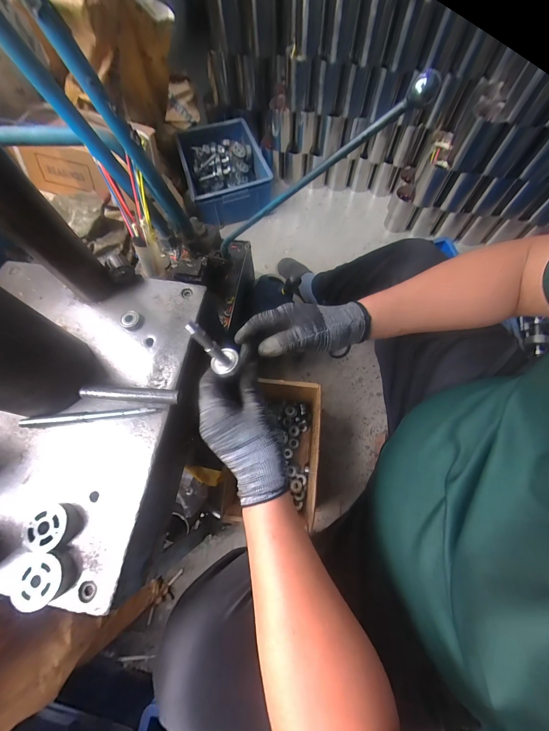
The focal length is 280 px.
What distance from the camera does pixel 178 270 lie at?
59.4 cm

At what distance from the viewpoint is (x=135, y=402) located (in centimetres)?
39.6

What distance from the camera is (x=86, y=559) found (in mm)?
337

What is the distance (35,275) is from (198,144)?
863 millimetres

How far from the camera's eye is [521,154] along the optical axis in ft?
2.519

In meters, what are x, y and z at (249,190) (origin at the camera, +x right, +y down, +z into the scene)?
(-0.089, -0.617, 0.983)

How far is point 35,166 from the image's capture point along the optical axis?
727mm

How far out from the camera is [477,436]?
29.1 centimetres

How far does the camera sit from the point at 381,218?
106.4 centimetres

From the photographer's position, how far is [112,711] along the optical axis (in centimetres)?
52.1

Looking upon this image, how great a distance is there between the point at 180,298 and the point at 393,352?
398 millimetres

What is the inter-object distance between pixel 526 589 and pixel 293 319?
306 millimetres

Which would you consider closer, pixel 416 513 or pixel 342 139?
pixel 416 513

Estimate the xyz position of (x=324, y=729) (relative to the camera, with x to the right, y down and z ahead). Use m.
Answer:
(0.037, 0.268, 0.206)

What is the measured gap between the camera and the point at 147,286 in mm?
478

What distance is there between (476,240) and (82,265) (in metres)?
1.213

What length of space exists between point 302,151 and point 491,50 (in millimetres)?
609

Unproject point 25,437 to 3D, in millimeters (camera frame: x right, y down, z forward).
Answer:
(-347, 100, 390)

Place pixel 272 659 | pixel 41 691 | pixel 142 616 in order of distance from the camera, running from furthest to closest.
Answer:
pixel 142 616, pixel 41 691, pixel 272 659

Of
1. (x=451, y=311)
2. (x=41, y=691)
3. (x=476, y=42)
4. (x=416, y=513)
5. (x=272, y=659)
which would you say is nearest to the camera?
(x=272, y=659)

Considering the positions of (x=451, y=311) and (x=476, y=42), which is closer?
(x=451, y=311)

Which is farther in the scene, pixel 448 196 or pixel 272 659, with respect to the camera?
pixel 448 196

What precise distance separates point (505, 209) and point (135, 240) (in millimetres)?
1100
